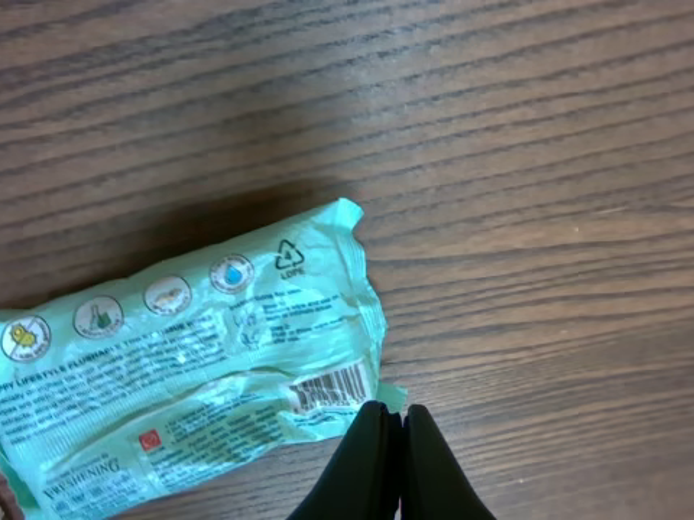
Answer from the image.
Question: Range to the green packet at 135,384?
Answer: About 14.0 cm

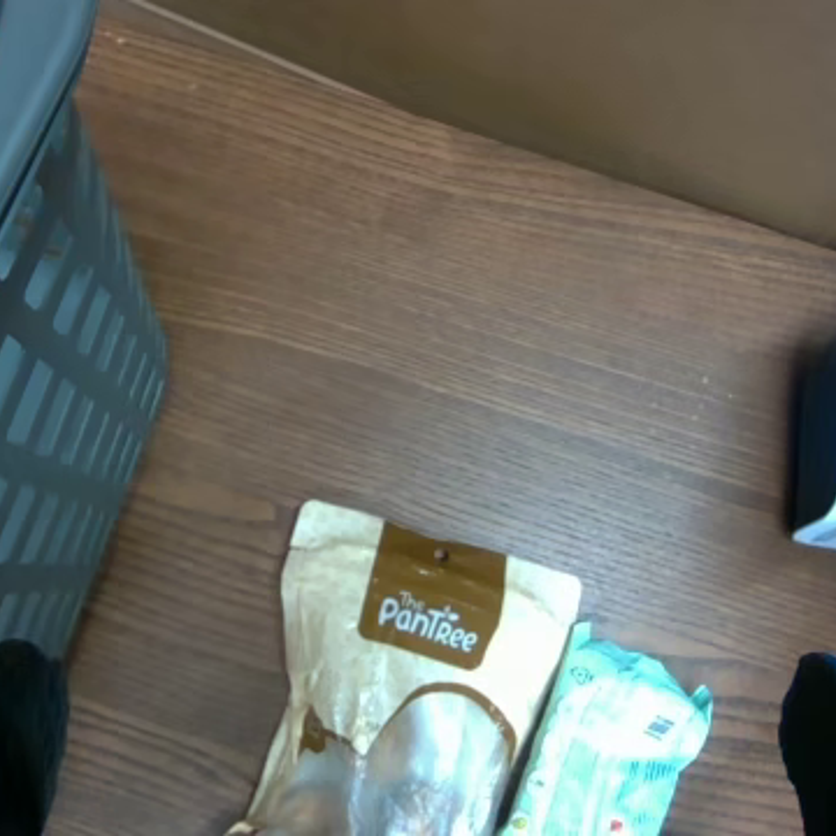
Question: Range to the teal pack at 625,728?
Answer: About 37.3 cm

